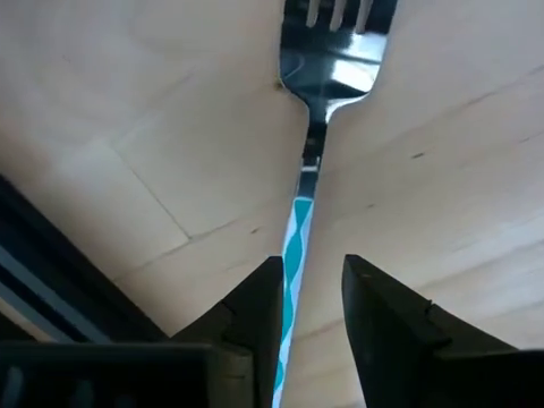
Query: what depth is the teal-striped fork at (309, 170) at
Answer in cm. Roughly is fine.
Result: approximately 12 cm
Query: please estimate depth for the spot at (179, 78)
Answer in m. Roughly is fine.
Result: approximately 0.11 m
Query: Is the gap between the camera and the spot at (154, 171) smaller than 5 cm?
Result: no
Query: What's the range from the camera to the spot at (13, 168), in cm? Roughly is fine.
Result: approximately 12 cm
